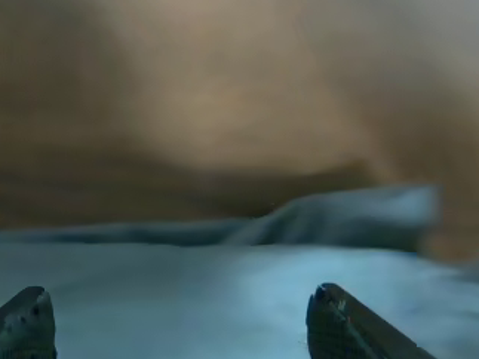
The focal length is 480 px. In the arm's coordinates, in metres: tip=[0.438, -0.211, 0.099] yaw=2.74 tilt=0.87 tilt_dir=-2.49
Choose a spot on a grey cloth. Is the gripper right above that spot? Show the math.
Grey cloth: pixel (195, 303)
Spot straight below the gripper: (39, 292)
Gap right in the image ≈ 0.067 m
Gap up in the image ≈ -0.005 m
Image right, in the arm's axes = (cos(yaw), sin(yaw)) = (cos(2.74), sin(2.74)) = (-0.920, 0.391)
Image up, in the arm's axes = (-sin(yaw), cos(yaw)) = (-0.391, -0.920)
Move = gap right · image right + gap up · image up = 0.067 · (-0.920, 0.391) + (-0.005) · (-0.391, -0.920) = (-0.060, 0.031) m
Goal = tip + move = (0.438, -0.211) + (-0.060, 0.031) = (0.378, -0.180) m
Distance to move = √((-0.060)² + 0.031²) = 0.068 m
Lined up (within 0.02 m)? 0.068 ≥ 0.02, so no
